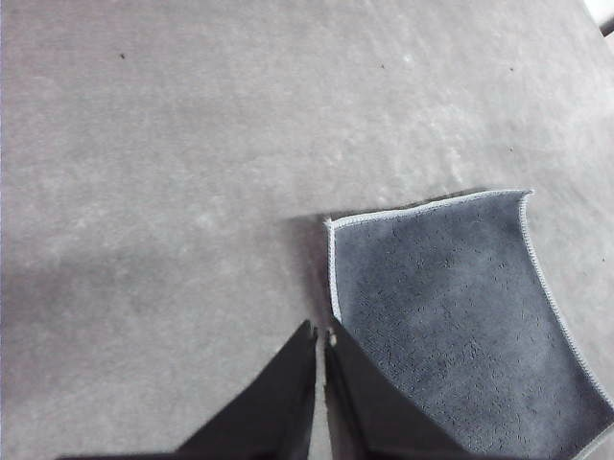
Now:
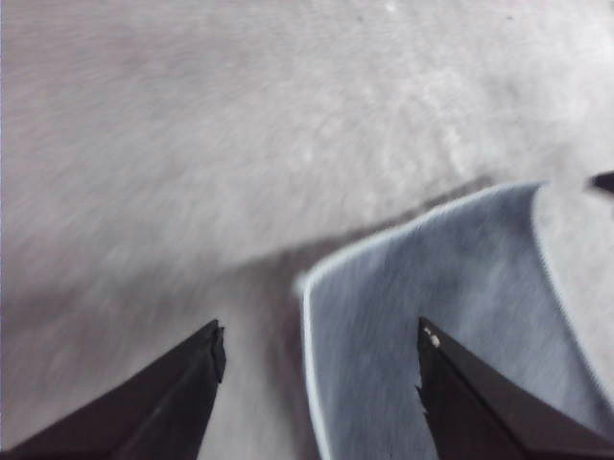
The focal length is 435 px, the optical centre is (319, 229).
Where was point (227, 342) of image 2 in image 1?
[280, 263]
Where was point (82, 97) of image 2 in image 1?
[201, 107]
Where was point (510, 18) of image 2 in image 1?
[512, 69]
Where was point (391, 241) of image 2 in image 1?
[398, 217]
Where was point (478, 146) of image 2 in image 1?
[476, 163]
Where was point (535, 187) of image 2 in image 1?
[522, 194]
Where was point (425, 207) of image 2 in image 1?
[427, 201]
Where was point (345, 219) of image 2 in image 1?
[364, 201]
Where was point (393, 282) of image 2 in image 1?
[398, 248]
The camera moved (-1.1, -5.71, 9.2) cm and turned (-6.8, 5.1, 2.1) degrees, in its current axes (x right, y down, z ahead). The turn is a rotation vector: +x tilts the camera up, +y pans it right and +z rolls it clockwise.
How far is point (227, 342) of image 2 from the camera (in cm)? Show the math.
In image 1: (280, 263)
Lens distortion: small
Without the rotation = (280, 263) rotated by (6.8, -5.1, -2.1) degrees = (241, 214)
Disparity in y = 214 − 342 = -128 px
Pixels from centre = 214 − 229 = -15 px
Depth = (focal length × move down − pixels from centre × move ahead) ÷ disparity = (435 × (-5.71) − (-15) × 9.2) ÷ (-128) = (-2483.85 − (-138)) ÷ (-128) = -2345.85 ÷ (-128) = 18.3 cm
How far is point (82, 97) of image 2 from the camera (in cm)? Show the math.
In image 1: (201, 107)
Lens distortion: small
Without the rotation = (201, 107) rotated by (6.8, -5.1, -2.1) degrees = (146, 50)
Disparity in x = 146 − 82 = 64 px
Pixels from centre = 146 − 319 = -173 px
Depth = (focal length × move right − pixels from centre × move ahead) ÷ disparity = (435 × (-1.1) − (-173) × 9.2) ÷ 64 = (-478.5 − (-1591.6)) ÷ 64 = 1113.1 ÷ 64 = 17.4 cm
